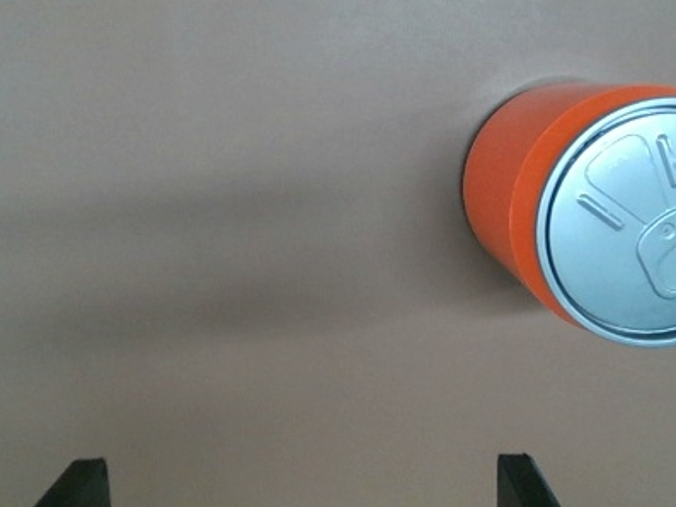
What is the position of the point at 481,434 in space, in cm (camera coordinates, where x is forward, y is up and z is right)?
(68.0, -18.5, 14.7)

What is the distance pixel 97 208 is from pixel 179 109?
0.12 metres

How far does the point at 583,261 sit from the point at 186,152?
36.3 centimetres

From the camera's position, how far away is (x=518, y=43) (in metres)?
0.58

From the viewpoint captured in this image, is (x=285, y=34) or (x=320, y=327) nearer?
(x=285, y=34)

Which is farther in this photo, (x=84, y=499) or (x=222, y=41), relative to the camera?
(x=222, y=41)

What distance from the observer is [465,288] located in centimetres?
64.0

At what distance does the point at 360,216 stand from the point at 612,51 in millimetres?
273

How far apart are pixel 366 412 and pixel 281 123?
0.986ft

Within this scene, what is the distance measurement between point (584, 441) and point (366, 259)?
11.75 inches

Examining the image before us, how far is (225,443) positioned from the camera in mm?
683

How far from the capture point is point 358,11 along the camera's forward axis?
1.884 ft

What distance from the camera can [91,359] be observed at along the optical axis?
0.66 meters

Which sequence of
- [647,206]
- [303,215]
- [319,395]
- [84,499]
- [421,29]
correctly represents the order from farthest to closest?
[319,395] > [303,215] > [421,29] > [647,206] > [84,499]

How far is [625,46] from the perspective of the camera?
0.58 metres

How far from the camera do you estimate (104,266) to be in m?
0.64

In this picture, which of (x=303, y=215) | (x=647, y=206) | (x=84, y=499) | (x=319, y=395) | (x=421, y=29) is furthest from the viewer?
(x=319, y=395)

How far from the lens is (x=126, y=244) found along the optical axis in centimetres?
62.9

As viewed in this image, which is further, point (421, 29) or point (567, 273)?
point (421, 29)

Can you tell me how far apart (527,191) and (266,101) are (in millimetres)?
267

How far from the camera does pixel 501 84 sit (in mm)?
590

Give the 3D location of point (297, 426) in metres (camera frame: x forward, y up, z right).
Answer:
(0.678, -0.175, -0.041)

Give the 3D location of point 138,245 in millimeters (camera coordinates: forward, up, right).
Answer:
(630, 8, -189)
